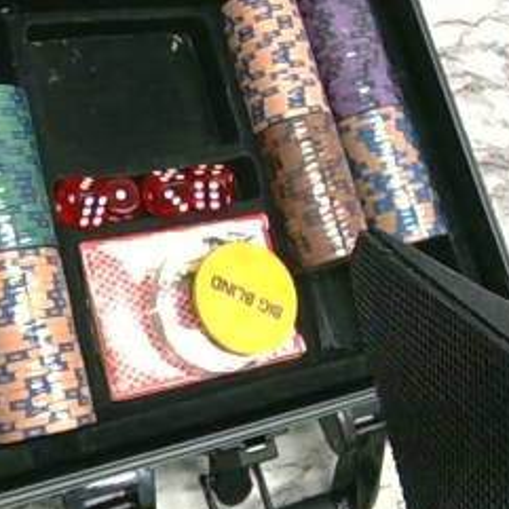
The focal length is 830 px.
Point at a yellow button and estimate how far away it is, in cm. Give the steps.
Position in the image: (243, 284)
Edges: (244, 243), (244, 353)
Size in the image = 353 − 243 = 110 px
Physical size ≈ 4.6 cm
Distance = focal length × physical size / size in the image = 830 × 4.6 / 110 = 34.7 cm
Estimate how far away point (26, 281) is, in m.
0.31
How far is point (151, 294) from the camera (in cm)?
34.5
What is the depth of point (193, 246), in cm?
35.9
